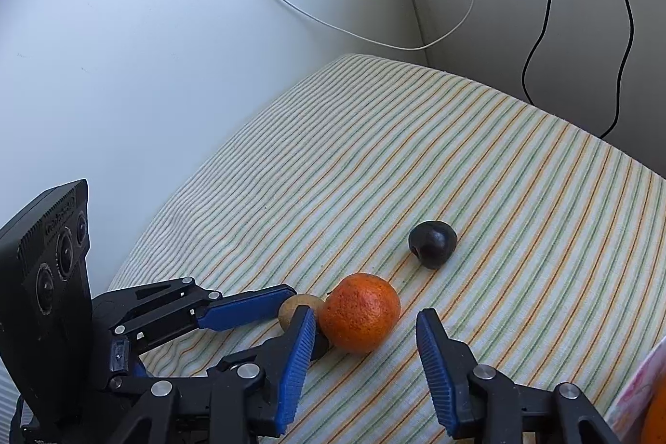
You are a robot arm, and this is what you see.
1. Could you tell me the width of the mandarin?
approx. 3.2 centimeters
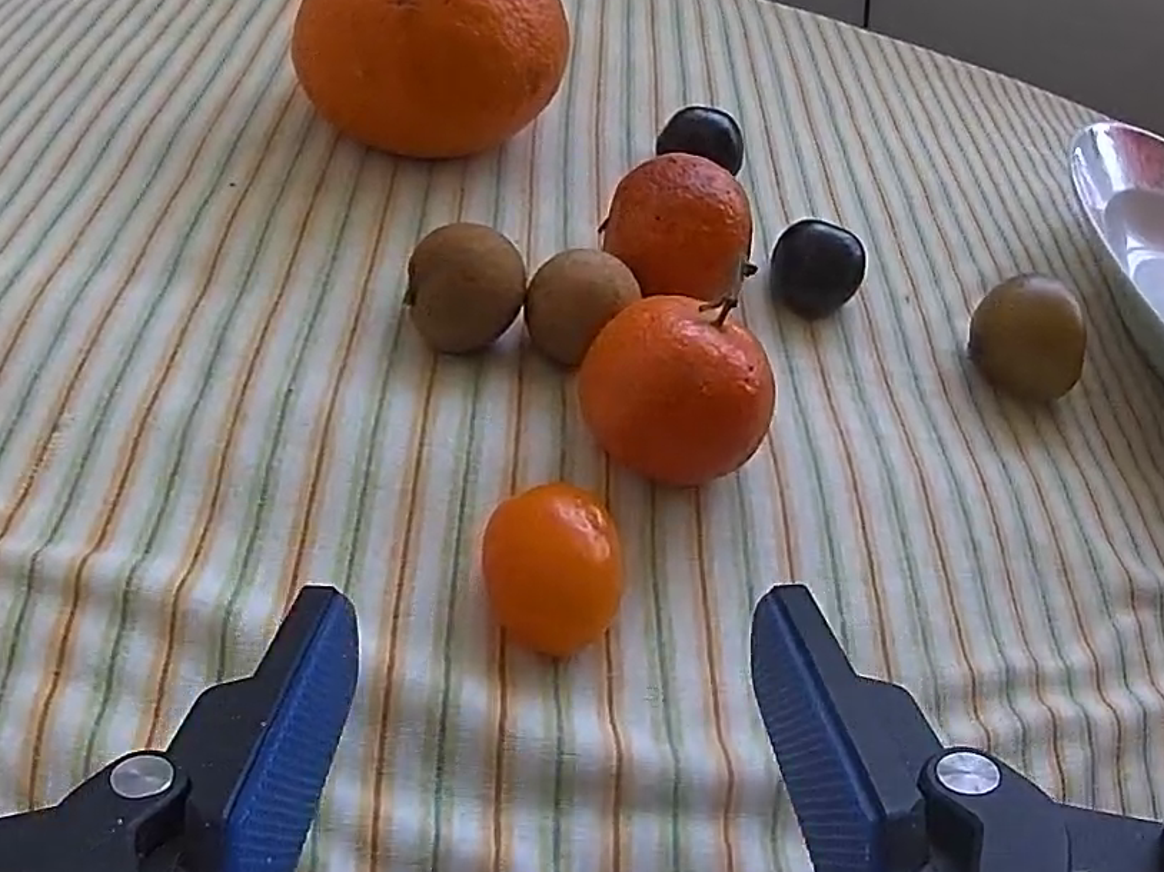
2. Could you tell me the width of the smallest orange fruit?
approx. 2.3 centimeters
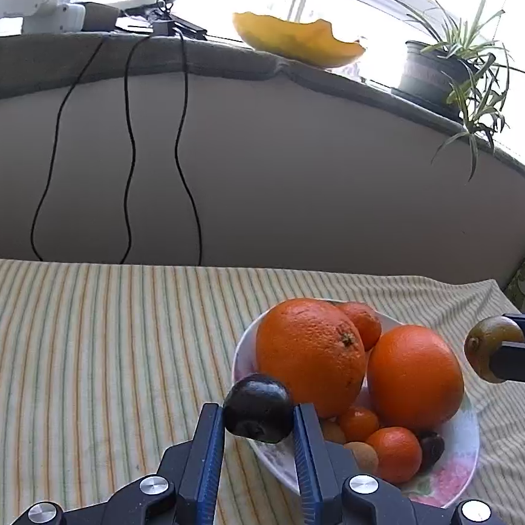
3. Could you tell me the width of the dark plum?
approx. 2.2 centimeters
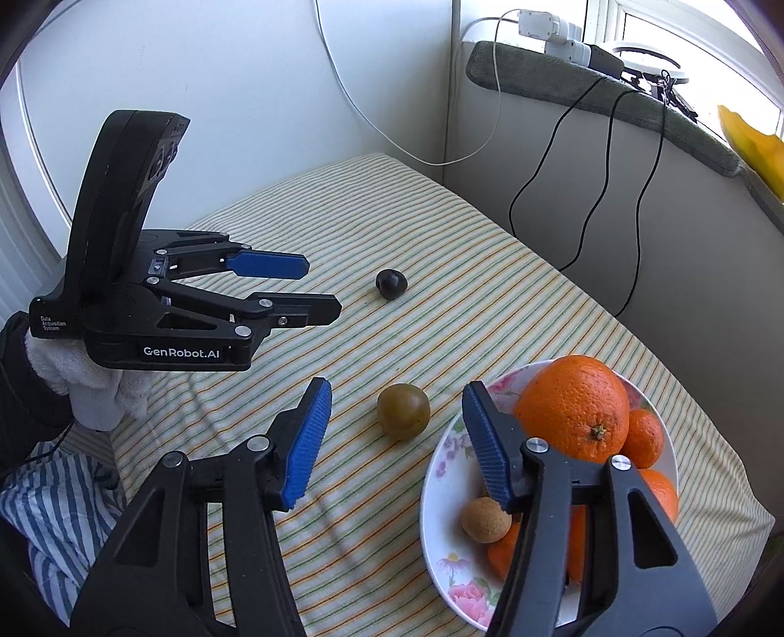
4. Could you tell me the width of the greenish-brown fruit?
approx. 3.1 centimeters
